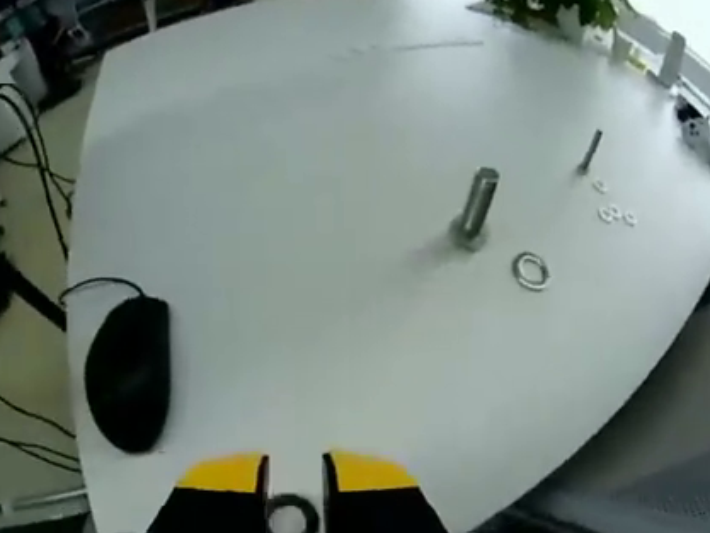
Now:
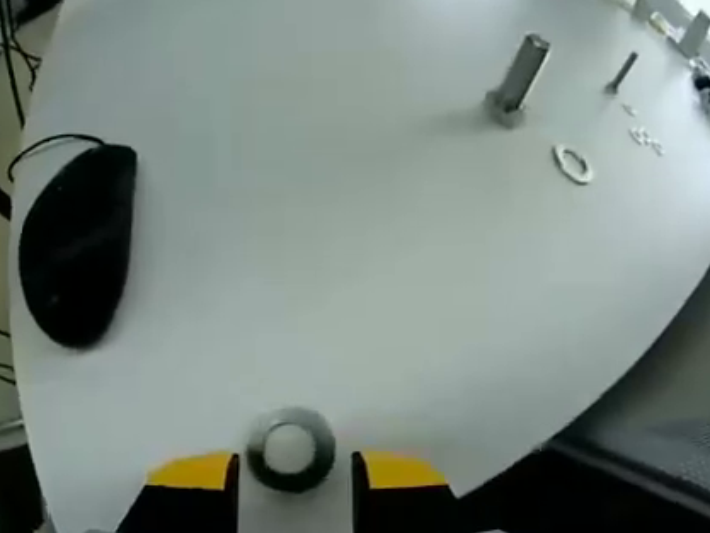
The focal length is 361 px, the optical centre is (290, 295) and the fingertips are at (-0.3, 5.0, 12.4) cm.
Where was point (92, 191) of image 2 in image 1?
[139, 337]
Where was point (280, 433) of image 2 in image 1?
[282, 511]
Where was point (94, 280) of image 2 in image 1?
[145, 403]
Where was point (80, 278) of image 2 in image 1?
[137, 404]
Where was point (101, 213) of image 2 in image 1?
[147, 354]
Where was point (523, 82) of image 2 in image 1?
[479, 213]
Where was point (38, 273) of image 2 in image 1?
[102, 398]
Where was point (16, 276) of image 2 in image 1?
[78, 393]
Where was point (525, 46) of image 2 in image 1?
[476, 183]
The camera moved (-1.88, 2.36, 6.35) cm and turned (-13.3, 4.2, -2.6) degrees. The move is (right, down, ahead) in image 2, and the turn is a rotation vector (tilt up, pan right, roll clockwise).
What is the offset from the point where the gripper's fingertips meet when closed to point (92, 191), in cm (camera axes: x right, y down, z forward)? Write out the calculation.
In image 1: (139, 337)
Lens distortion: too large to triangulate
Depth by eye ≈ 15.8 cm
Right of the camera ≈ -10.1 cm
Down from the camera ≈ -5.3 cm
From the fingertips = (right, down, depth) - fingertips = (-10.1, -5.3, 15.8) - (-0.3, 5.0, 12.4) = (-9.8, -10.3, 3.4) cm
Between the fingers? no
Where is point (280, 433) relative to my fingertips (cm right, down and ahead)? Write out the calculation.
In image 1: (282, 511)
Lens distortion: large, but it mostly cancels out here
Without the rotation = (282, 511) rotated by (13.3, -4.2, 2.6) degrees = (250, 409)
Disparity in x = 250 - 280 = -30 px
Pixels from centre = 250 - 290 = -40 px
Depth = (focal length · move right - pixels from centre · move ahead) / disparity = (361 · (-1.88) - (-40) · 6.35) / (-30) = (-678.68 - (-254)) / (-30) = -424.68 / (-30) = 14.2 cm
Right of the camera ≈ -0.4 cm
Down from the camera ≈ 5.7 cm
From the fingertips = (right, down, depth) - fingertips = (-0.4, 5.7, 14.2) - (-0.3, 5.0, 12.4) = (-0.1, 0.7, 1.8) cm
Between the fingers? no
